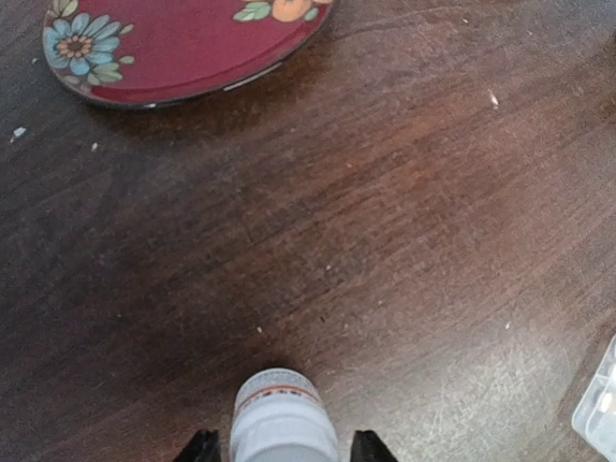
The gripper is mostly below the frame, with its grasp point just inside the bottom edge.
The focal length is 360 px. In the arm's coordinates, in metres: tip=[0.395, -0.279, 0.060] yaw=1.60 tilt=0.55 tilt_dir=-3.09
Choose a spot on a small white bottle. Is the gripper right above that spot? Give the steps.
Small white bottle: pixel (286, 457)
Where the gripper would land: (286, 448)
Offset right in the picture ~ 0.000 m
Offset up in the picture ~ 0.003 m
Picture right, in the arm's axes = (cos(yaw), sin(yaw)) = (cos(1.60), sin(1.60)) = (-0.029, 1.000)
Picture up, in the arm's axes = (-sin(yaw), cos(yaw)) = (-1.000, -0.029)
Move = offset right * picture right + offset up * picture up = 0.000 * (-0.029, 1.000) + 0.003 * (-1.000, -0.029) = (-0.003, 0.000) m
New position = tip + move = (0.395, -0.279) + (-0.003, 0.000) = (0.392, -0.279) m
Distance to move = sqrt((-0.003)**2 + 0.000**2) = 0.003 m
Lined up (within 0.02 m)? 0.003 < 0.02, so yes
